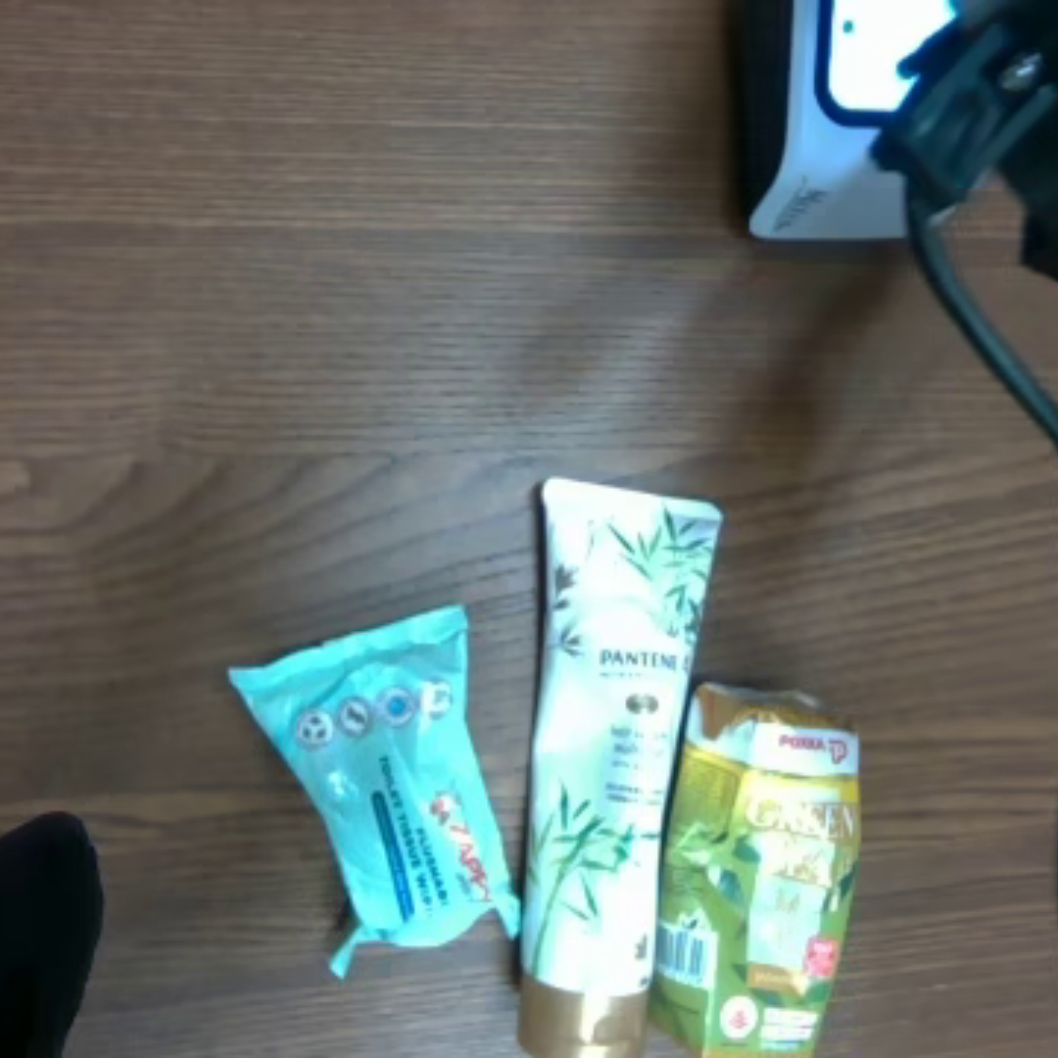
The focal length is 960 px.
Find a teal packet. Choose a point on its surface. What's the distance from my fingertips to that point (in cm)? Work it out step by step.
Where the fingertips would meet: at (573, 869), depth ~ 9.5 cm
Teal packet: at (360, 703), depth ~ 34.2 cm
Forward = object depth - fingertip depth = 34.2 - 9.5 = 24.7 cm
Right of the fingertips ~ -7.9 cm
Down from the fingertips ~ 2.8 cm
Straight-line distance = sqrt(forward**2 + right**2 + down**2) = sqrt(24.7**2 + (-7.9)**2 + 2.8**2) = 26.1 cm
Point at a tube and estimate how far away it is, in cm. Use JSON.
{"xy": [627, 539], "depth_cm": 37.4}
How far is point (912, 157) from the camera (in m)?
0.18
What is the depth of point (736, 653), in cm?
40.3
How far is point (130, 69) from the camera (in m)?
0.36
